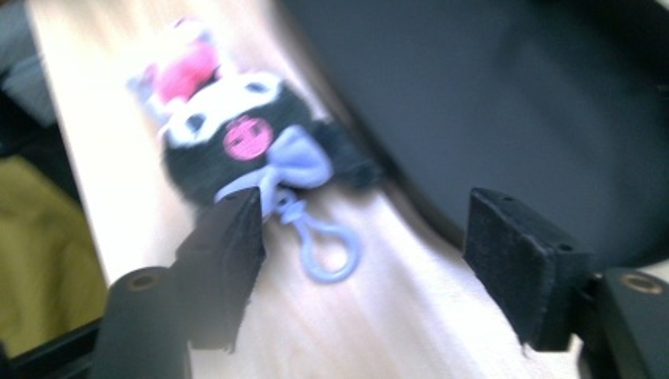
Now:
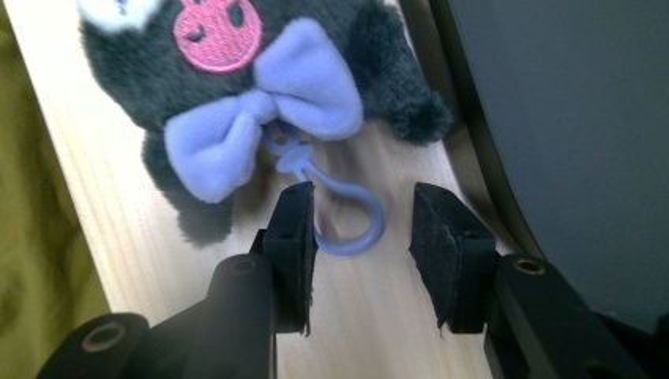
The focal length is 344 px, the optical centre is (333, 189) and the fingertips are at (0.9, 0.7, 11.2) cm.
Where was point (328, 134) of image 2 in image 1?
[312, 181]
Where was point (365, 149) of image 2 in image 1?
[334, 208]
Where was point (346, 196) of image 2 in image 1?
[329, 234]
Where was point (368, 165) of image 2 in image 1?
[339, 216]
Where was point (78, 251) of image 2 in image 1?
out of view
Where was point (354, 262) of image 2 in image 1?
[341, 289]
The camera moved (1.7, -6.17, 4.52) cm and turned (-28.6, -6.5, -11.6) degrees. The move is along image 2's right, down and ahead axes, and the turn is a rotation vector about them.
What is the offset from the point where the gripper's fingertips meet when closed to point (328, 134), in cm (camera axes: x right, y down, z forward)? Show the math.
Match in image 1: (312, 181)
Lens distortion: small
Corrected for the turn = (312, 181) rotated by (28.6, 6.5, 11.6) degrees = (373, -9)
Shift in y = -9 - 134 = -143 px
Pixels from centre = -9 - 189 = -198 px
Depth = (focal length * move down - pixels from centre * move ahead) / shift = (344 * (-6.17) - (-198) * 4.52) / (-143) = (-2122.48 - (-894.96)) / (-143) = -1227.52 / (-143) = 8.6 cm
Right of the camera = (x - centre x) * depth / focal length = (328 - 333) * 8.6 / 344 = -0.1 cm
Down from the camera = (y - centre y) * depth / focal length = (134 - 189) * 8.6 / 344 = -1.4 cm
From the fingertips = (right, down, depth) - fingertips = (-0.1, -1.4, 8.6) - (0.9, 0.7, 11.2) = (-1.0, -2.1, -2.6) cm
Between the fingers? no
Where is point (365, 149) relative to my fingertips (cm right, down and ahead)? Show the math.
Match in image 1: (334, 208)
Lens distortion: small
Corrected for the turn = (334, 208) rotated by (28.6, 6.5, 11.6) degrees = (391, 30)
Shift in y = 30 - 149 = -119 px
Pixels from centre = 30 - 189 = -159 px
Depth = (focal length * move down - pixels from centre * move ahead) / shift = (344 * (-6.17) - (-159) * 4.52) / (-119) = (-2122.48 - (-718.68)) / (-119) = -1403.8 / (-119) = 11.8 cm
Right of the camera = (x - centre x) * depth / focal length = (365 - 333) * 11.8 / 344 = 1.1 cm
Down from the camera = (y - centre y) * depth / focal length = (149 - 189) * 11.8 / 344 = -1.4 cm
From the fingertips = (right, down, depth) - fingertips = (1.1, -1.4, 11.8) - (0.9, 0.7, 11.2) = (0.2, -2.1, 0.6) cm
Between the fingers? maybe
